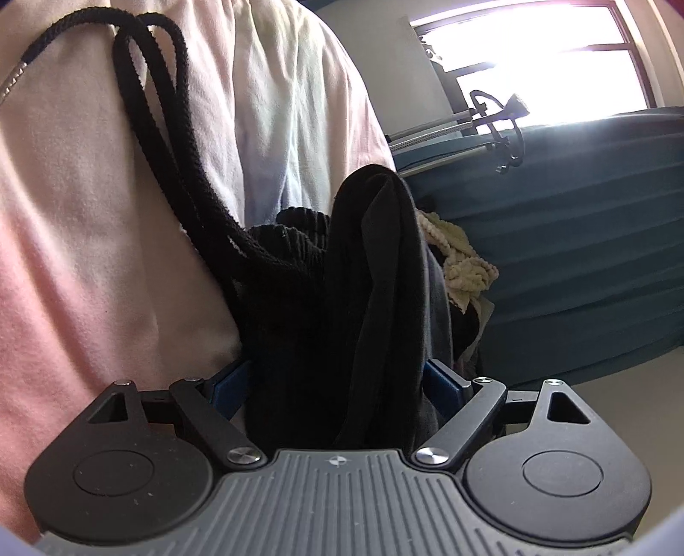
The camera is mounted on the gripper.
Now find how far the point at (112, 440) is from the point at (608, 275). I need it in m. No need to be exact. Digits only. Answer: 2.04
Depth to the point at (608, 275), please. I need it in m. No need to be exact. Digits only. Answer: 1.34
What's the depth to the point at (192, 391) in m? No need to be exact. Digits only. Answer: 0.09
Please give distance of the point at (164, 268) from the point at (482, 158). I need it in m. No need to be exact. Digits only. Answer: 1.54
